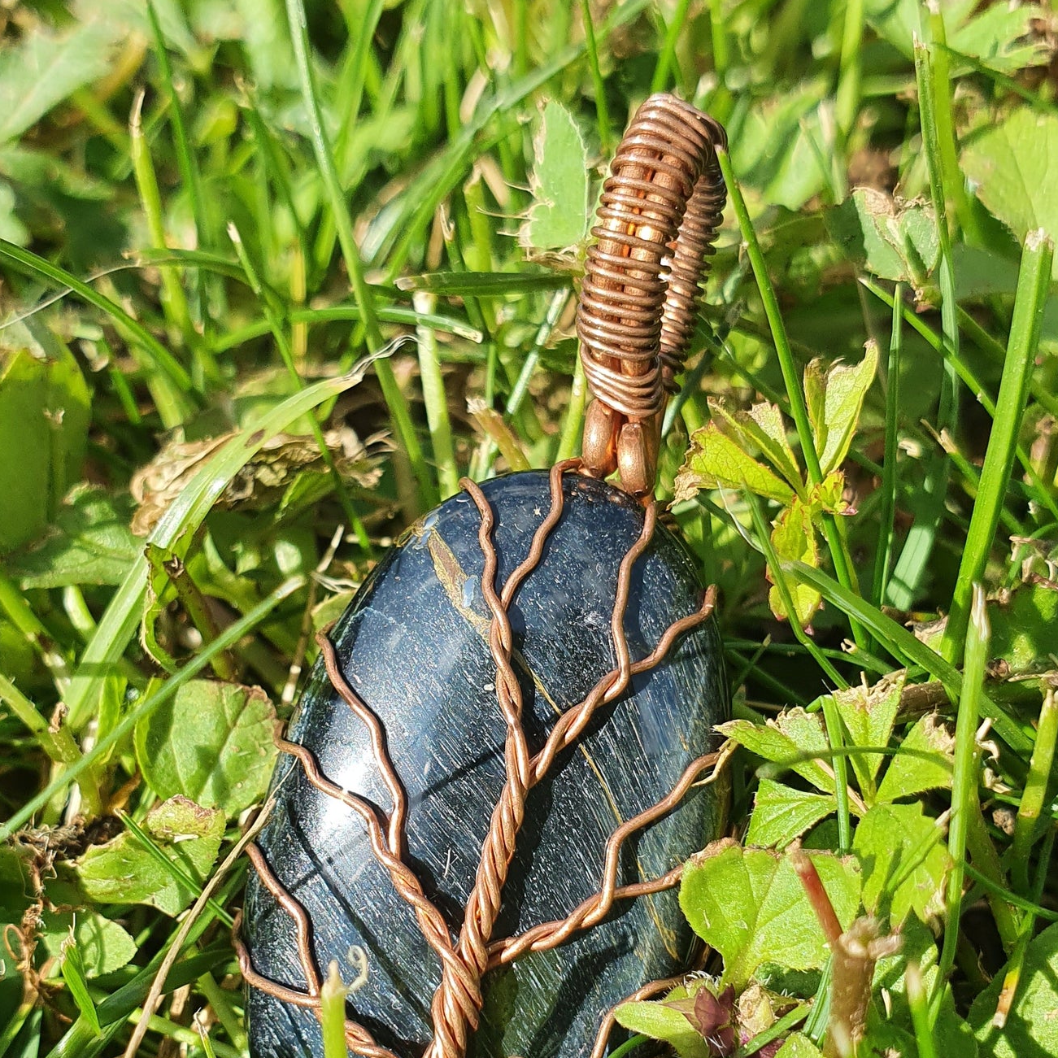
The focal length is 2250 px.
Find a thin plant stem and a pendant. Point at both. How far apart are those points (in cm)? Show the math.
Thin plant stem: at (1003, 428), depth ~ 11.3 cm
Pendant: at (509, 738), depth ~ 11.3 cm
Offset in the image plane ~ 2.9 cm
Depth offset = 11.3 - 11.3 = 0.0 cm
Straight-line distance = sqrt(offset in the image plane**2 + depth offset**2) = sqrt(2.9**2 + 0.0**2) = 2.9 cm
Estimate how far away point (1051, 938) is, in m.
0.113
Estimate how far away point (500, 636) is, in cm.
11.5
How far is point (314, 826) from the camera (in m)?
0.116
